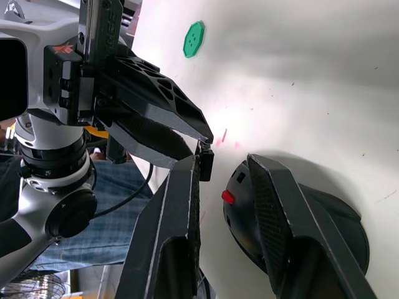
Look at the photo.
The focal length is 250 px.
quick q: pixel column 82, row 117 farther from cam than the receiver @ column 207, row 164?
Yes.
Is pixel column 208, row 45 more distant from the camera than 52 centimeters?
No.
